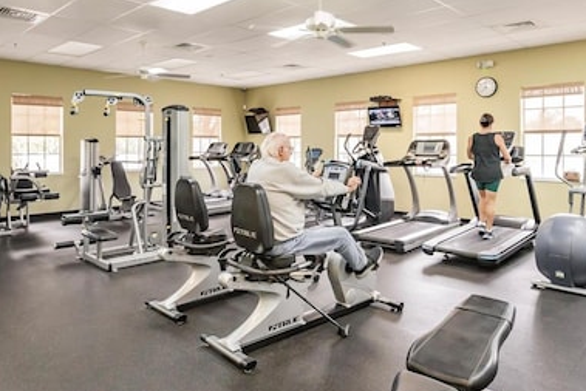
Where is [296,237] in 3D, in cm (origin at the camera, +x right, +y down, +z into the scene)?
(2, 28, 318)

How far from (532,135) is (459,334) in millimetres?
6225

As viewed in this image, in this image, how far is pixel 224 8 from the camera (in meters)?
4.89

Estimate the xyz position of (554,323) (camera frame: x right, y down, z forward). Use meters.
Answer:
(2.03, 0.98, 3.59)

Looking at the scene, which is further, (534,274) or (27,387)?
(534,274)

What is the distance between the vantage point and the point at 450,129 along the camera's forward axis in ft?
26.3

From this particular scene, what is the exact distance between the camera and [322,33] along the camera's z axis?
4.32 m

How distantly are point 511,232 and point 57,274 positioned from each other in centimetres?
560

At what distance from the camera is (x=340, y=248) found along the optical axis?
11.3 feet

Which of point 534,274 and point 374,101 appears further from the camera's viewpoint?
point 374,101

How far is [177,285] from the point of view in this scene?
467 centimetres

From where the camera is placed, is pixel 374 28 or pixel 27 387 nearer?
pixel 27 387

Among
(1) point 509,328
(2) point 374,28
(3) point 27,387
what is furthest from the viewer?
(2) point 374,28

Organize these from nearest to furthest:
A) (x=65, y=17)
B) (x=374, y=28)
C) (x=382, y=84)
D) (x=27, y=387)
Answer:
1. (x=27, y=387)
2. (x=374, y=28)
3. (x=65, y=17)
4. (x=382, y=84)

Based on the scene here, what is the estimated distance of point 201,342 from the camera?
3293 mm

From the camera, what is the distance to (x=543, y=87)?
22.4ft

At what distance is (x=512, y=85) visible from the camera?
281 inches

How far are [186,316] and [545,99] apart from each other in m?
6.27

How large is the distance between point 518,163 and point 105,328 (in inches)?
213

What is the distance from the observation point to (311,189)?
313 centimetres

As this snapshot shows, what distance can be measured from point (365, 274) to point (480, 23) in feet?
12.6

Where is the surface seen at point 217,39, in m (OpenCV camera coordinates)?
(-1.09, -2.27, 6.28)

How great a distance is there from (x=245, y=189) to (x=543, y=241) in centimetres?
304
